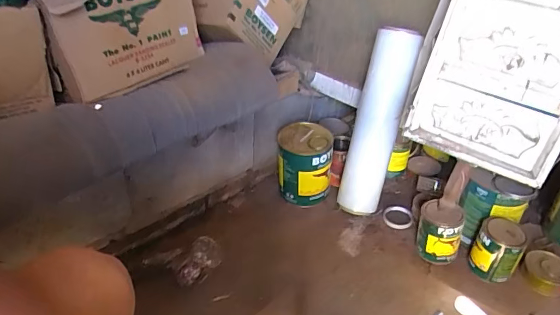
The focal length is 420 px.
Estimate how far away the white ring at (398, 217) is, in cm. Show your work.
Opposite edges: (382, 217), (413, 217)
True size: about 9.0 cm
Apparent size = 413 - 382 = 31 px
Depth = focal length * true size / apparent size = 420 * 9.0 / 31 = 121.9 cm
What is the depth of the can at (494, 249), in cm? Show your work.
Opposite edges: (511, 220), (482, 279)
True size: about 16.4 cm
Apparent size = sqrt((511 - 482)^2 + (279 - 220)^2) = 66 px
Depth = focal length * true size / apparent size = 420 * 16.4 / 66 = 104.4 cm
